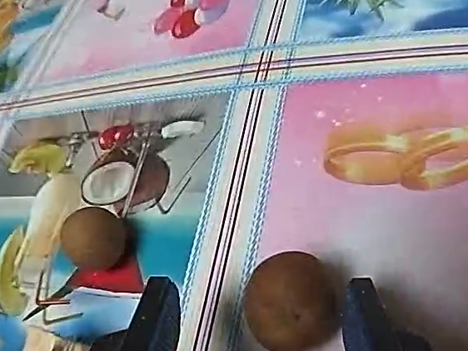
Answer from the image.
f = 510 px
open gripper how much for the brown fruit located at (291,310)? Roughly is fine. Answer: 2 cm.
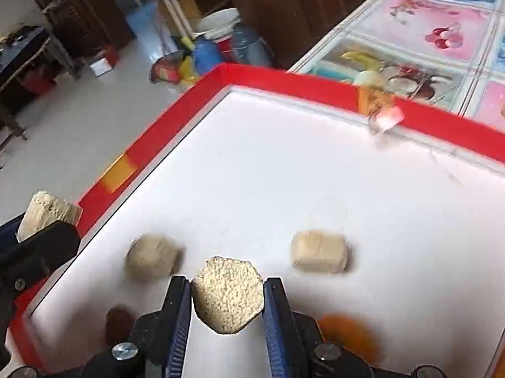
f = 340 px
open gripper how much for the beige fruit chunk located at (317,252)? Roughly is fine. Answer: 2 cm.
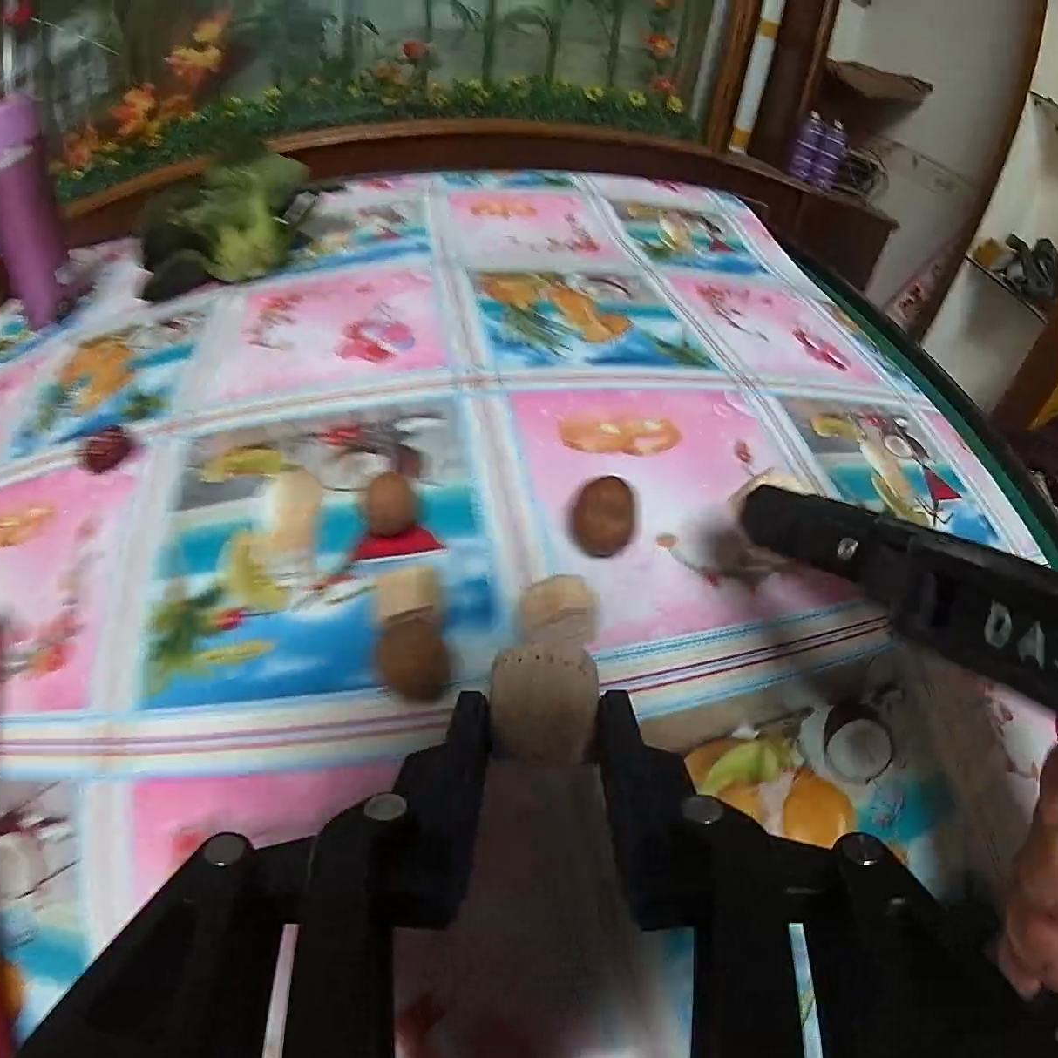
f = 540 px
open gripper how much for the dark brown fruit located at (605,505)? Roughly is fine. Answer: 2 cm.
